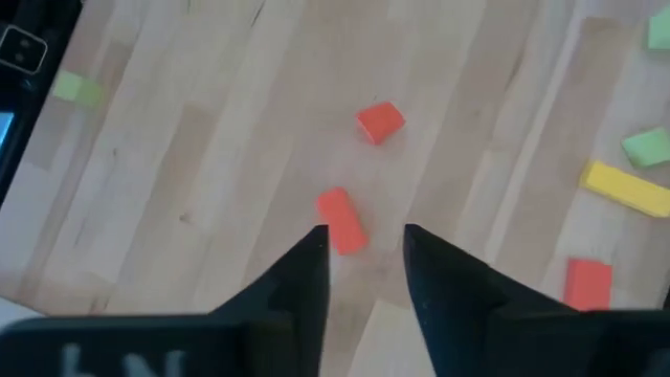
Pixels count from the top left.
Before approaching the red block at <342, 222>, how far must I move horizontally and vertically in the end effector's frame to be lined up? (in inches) left: 0.1 and down: 3.6
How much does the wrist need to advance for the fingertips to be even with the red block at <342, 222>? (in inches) 8.0
